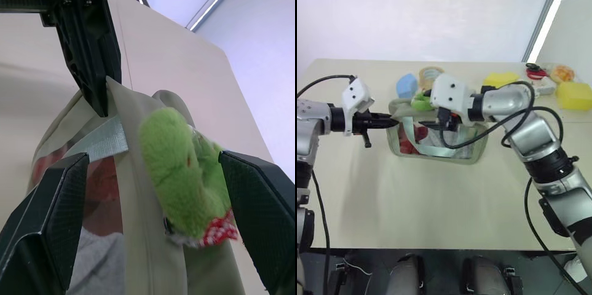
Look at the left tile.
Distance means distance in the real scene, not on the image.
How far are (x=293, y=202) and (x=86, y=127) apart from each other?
13.8 cm

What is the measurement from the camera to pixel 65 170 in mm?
76

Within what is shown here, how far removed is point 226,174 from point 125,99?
68 mm

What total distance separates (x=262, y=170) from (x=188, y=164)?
27mm

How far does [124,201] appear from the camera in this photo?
0.11 metres

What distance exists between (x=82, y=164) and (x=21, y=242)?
0.04 metres

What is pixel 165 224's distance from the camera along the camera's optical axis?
0.318ft

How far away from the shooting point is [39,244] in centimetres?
5.6

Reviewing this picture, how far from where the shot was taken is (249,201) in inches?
3.15

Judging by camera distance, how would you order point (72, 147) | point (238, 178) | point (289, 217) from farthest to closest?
point (72, 147), point (238, 178), point (289, 217)

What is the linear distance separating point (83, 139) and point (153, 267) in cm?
8.6

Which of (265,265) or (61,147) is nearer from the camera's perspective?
(265,265)

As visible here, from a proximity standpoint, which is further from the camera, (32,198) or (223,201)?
(223,201)

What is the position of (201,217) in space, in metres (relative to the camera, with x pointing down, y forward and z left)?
(0.027, 0.095, -0.021)

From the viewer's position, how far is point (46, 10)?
0.14 m

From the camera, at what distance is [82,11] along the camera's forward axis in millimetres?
144

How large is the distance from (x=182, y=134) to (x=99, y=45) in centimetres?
9.6

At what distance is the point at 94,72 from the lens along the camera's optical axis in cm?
14.8

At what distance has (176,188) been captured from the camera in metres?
0.10

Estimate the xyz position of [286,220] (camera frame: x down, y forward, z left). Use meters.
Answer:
(0.019, 0.064, -0.035)

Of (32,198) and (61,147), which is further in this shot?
(61,147)

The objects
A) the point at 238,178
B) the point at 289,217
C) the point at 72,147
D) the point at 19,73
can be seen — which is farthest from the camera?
the point at 19,73

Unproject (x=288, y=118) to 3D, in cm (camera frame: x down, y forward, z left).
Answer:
(-9.1, 78.5, -43.8)
